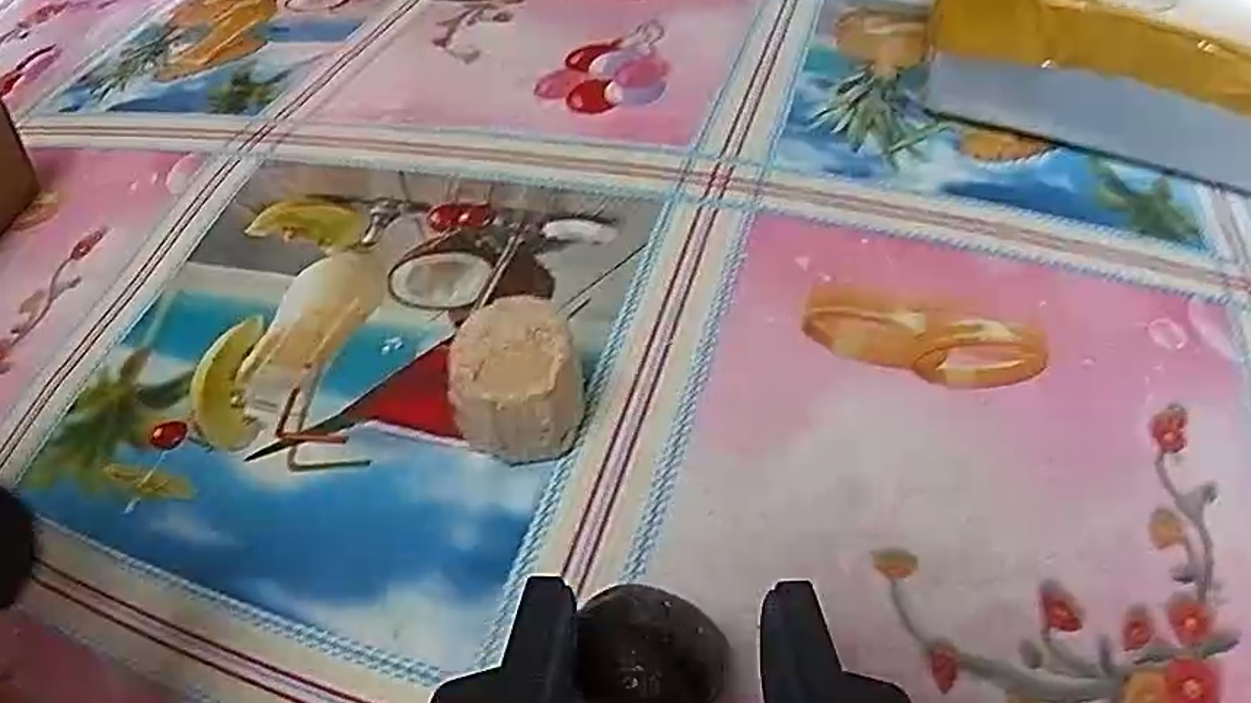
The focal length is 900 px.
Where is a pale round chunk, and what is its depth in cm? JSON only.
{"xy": [514, 377], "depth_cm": 15.7}
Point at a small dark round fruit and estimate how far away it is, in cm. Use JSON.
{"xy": [653, 665], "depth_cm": 12.6}
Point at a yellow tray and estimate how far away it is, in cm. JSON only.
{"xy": [1181, 50], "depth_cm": 19.7}
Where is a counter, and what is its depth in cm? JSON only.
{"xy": [964, 472], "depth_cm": 16.5}
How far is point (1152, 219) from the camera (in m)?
0.217
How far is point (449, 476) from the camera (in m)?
0.168
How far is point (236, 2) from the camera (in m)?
0.343
